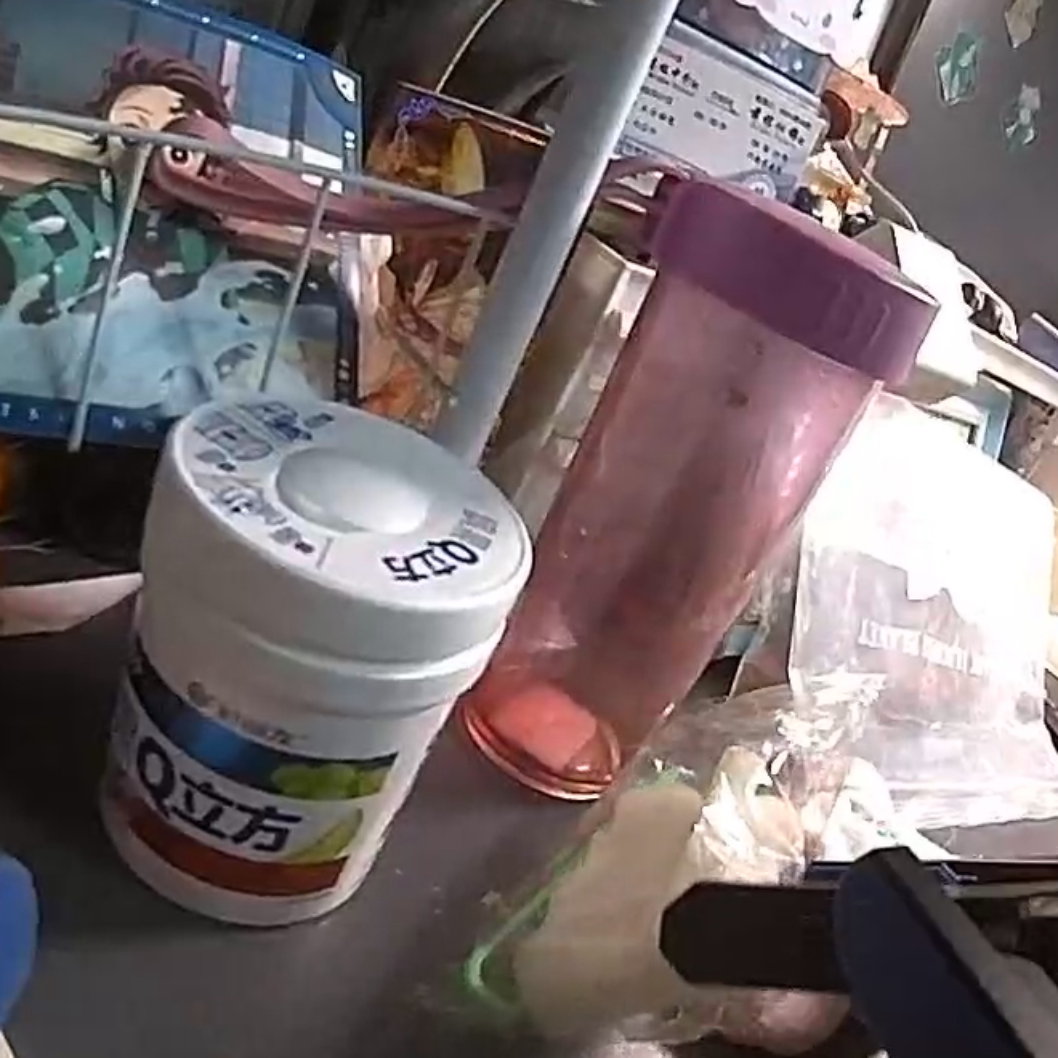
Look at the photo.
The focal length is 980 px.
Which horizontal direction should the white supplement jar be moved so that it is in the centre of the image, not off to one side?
right
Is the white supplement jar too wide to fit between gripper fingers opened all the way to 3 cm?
yes
